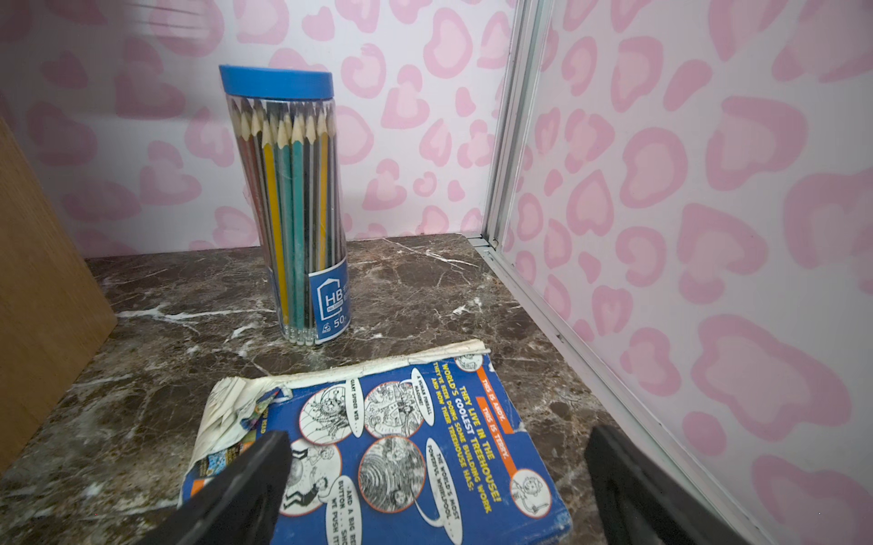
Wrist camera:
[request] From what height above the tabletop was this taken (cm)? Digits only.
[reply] 21.0
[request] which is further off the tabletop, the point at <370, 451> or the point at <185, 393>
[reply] point at <370, 451>
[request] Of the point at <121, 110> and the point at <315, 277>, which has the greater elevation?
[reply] point at <121, 110>
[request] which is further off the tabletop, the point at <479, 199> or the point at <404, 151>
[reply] point at <404, 151>
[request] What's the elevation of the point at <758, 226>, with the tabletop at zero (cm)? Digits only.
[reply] 13.7
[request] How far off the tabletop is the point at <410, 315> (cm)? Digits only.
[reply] 0.0
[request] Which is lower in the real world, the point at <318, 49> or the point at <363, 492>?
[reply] point at <363, 492>
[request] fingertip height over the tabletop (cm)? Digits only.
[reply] 11.7
